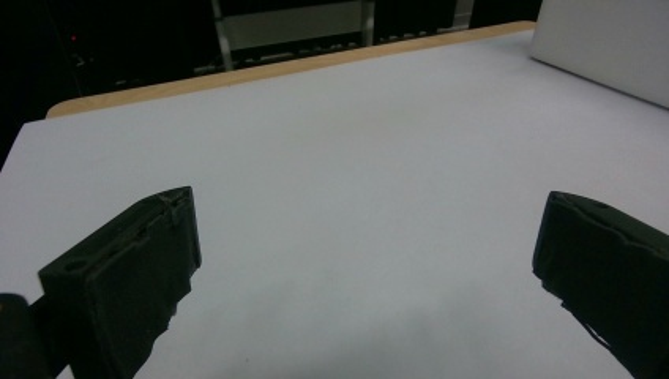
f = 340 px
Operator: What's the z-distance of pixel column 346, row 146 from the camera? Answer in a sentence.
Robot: Pixel column 346, row 146 lies at roughly 292 mm from the camera.
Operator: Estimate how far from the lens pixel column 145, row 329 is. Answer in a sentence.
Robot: The camera is separated from pixel column 145, row 329 by 68 mm.
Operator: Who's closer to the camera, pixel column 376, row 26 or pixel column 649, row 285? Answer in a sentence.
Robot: Checking pixel column 376, row 26 against pixel column 649, row 285, the one with less depth is pixel column 649, row 285.
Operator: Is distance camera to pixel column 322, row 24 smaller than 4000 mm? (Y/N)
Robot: Y
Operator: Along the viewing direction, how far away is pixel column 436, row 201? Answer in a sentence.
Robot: As far as I can tell, pixel column 436, row 201 is 237 mm from the camera.
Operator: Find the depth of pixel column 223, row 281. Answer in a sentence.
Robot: The distance from the camera to pixel column 223, row 281 is 189 mm.
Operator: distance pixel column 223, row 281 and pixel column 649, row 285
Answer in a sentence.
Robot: From pixel column 223, row 281 to pixel column 649, row 285 it is 177 mm.
